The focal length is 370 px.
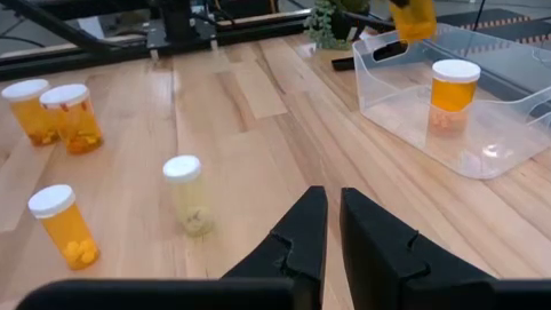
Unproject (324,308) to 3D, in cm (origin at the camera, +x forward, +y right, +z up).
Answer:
(24.4, 3.2, -10.0)

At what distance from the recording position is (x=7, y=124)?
20.34 inches

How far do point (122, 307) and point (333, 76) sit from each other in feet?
1.788

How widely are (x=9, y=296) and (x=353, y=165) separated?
0.964 feet

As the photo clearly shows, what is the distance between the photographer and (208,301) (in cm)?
3.6

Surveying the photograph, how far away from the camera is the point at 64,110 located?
0.398m

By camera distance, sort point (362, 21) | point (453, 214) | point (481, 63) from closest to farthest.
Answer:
point (453, 214), point (481, 63), point (362, 21)

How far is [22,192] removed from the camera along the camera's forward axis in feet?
1.257

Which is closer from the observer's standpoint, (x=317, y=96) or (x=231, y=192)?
(x=231, y=192)

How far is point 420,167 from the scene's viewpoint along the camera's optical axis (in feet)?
1.147

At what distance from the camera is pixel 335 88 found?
514 millimetres

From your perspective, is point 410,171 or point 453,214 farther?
point 410,171

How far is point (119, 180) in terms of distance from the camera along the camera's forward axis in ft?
1.256

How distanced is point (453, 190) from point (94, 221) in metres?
0.318

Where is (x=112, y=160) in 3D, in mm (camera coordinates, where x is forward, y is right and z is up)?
(415, -176, -6)

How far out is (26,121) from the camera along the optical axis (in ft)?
1.436

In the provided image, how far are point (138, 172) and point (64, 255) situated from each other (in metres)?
0.123
